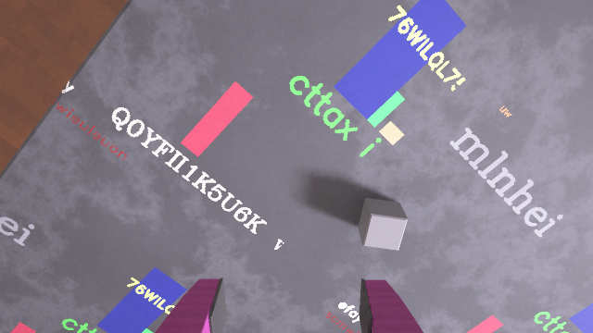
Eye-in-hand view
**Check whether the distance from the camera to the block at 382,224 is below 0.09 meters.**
no

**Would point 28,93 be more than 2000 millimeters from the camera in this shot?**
no

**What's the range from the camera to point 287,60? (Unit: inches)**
Roughly 7.0 inches from the viewpoint.

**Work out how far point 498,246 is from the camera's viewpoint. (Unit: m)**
Approximately 0.215 meters.

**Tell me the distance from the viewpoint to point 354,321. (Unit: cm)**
About 23.4 centimeters.

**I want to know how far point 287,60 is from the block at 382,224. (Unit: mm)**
Close to 86 millimeters.

